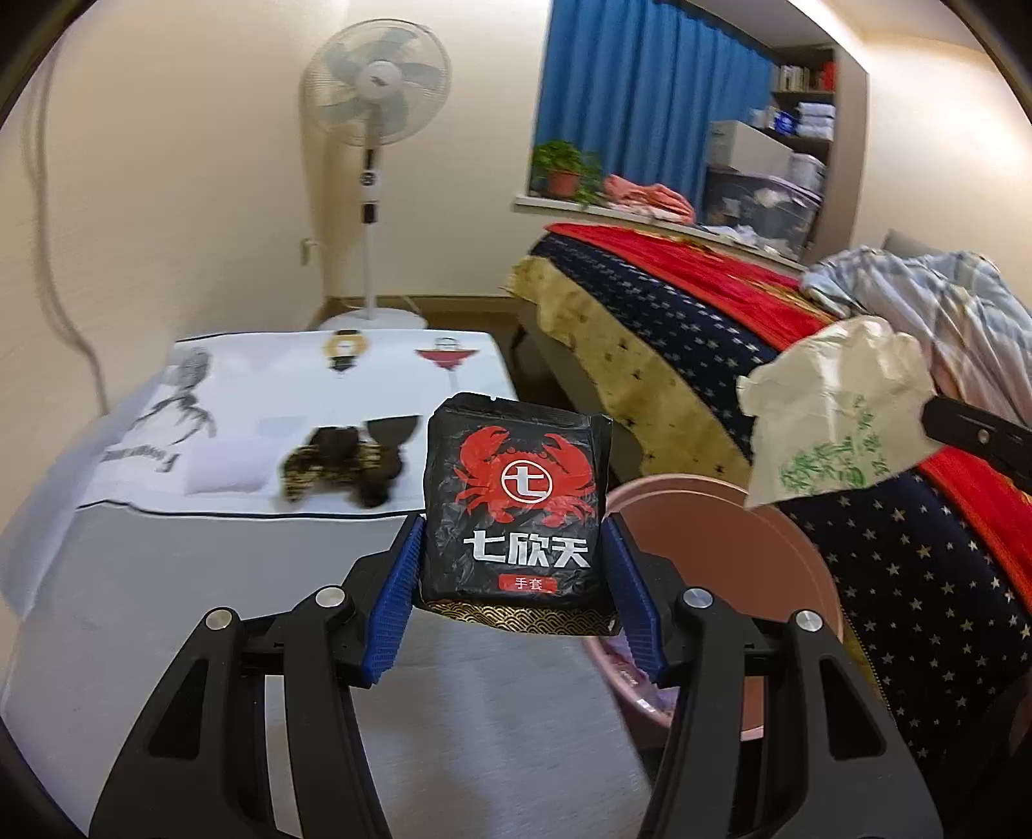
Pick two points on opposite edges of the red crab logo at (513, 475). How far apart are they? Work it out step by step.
True size: about 4.6 cm
Edges: (454, 471), (593, 481)
Size in pixels = sqrt((593 - 454)^2 + (481 - 471)^2) = 139 px
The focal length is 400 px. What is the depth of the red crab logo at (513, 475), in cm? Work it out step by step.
Depth = focal length * true size / size in pixels = 400 * 4.6 / 139 = 13.2 cm
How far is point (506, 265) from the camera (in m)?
1.528
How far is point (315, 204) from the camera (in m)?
1.090
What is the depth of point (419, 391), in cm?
41.8
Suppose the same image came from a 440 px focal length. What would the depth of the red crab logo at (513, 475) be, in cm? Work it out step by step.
Depth = focal length * true size / size in pixels = 440 * 4.6 / 139 = 14.6 cm
